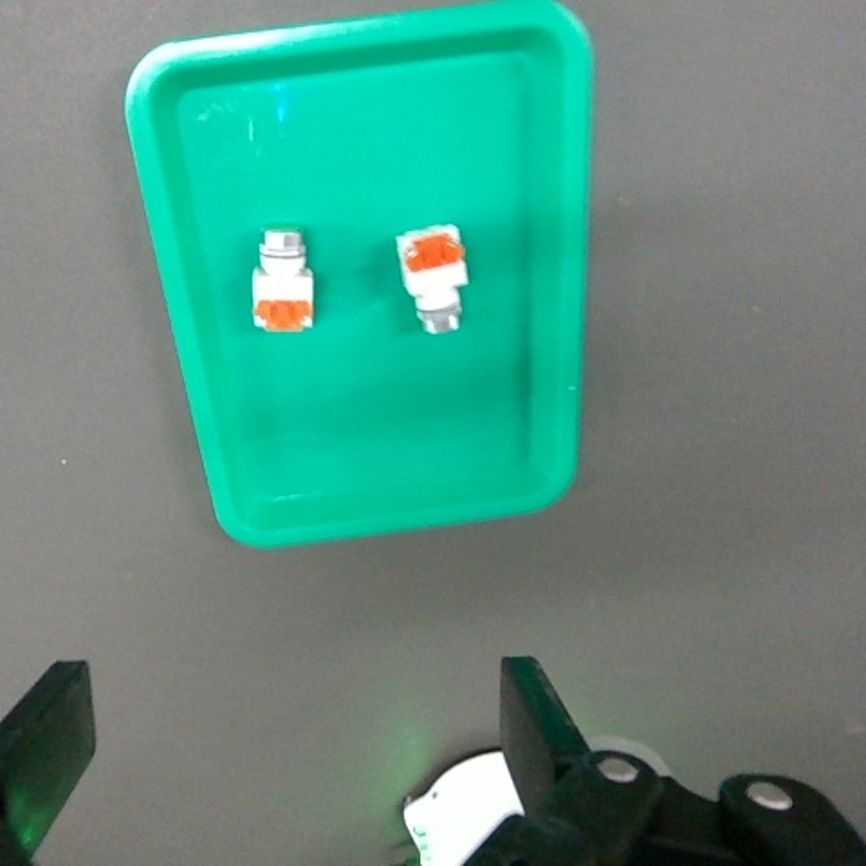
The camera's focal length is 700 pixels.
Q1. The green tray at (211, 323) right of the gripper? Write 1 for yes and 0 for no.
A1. 0

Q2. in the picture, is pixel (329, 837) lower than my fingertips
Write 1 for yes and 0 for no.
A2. 1.

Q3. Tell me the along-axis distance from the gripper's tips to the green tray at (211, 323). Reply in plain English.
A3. I'd say 0.31 metres.

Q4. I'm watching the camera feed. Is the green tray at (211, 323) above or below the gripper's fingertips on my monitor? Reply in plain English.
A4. The green tray at (211, 323) appears above the gripper's fingertips in the photo.

